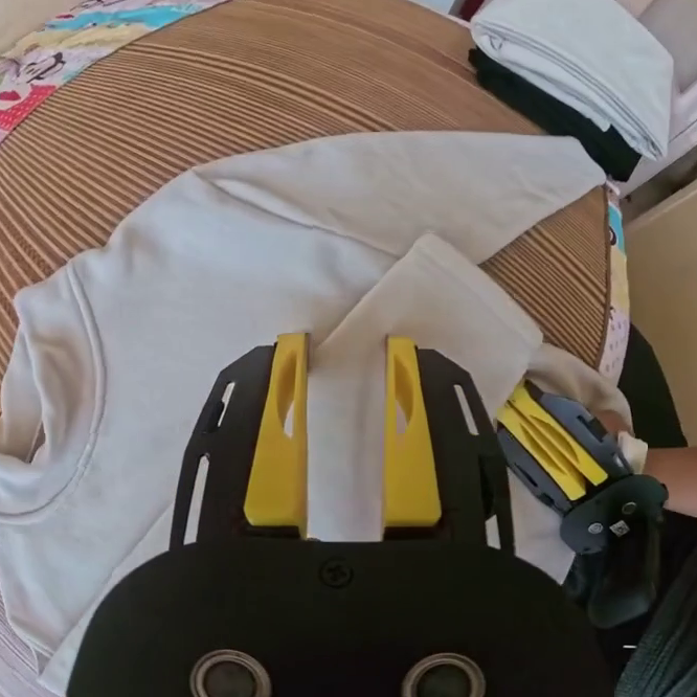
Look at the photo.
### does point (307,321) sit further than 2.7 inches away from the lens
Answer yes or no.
Yes

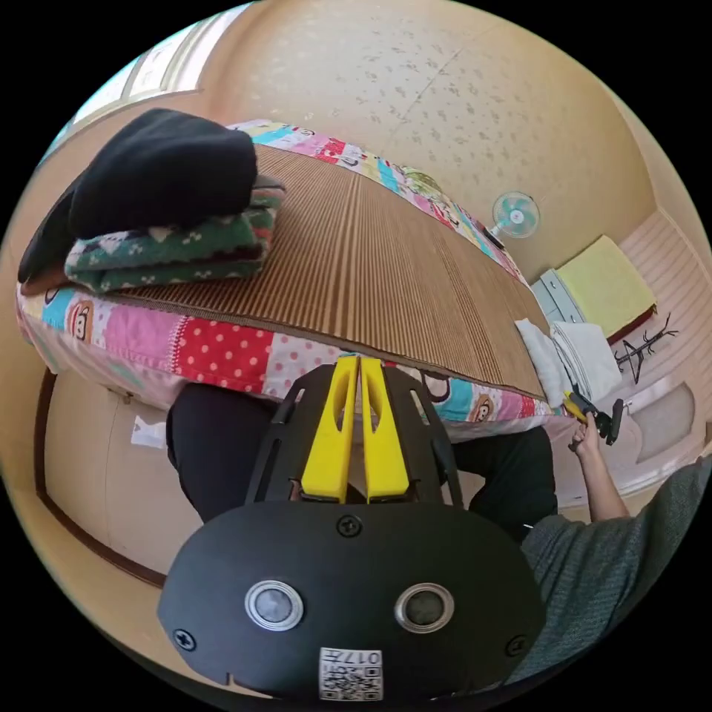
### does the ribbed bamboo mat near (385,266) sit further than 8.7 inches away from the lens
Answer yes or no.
Yes

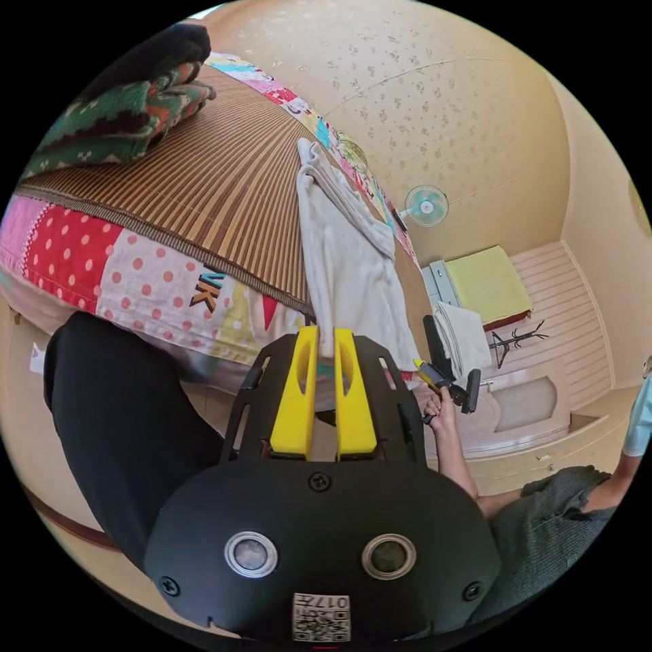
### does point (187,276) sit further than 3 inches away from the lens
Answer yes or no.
Yes

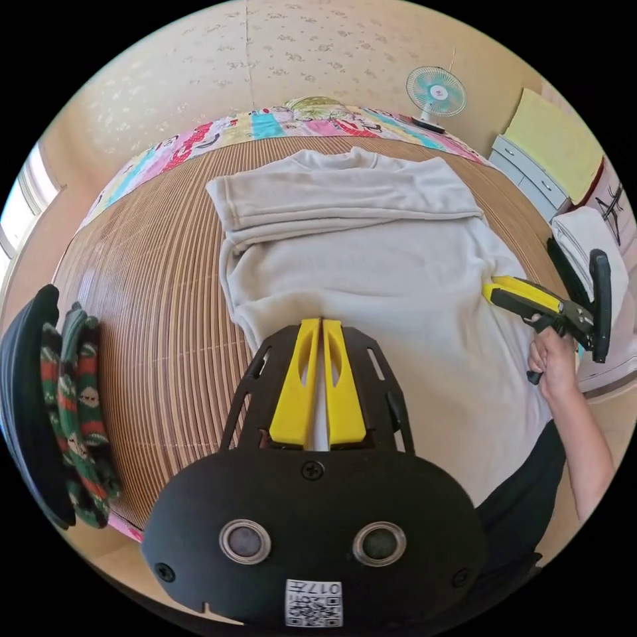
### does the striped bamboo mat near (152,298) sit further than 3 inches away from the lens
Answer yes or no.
Yes

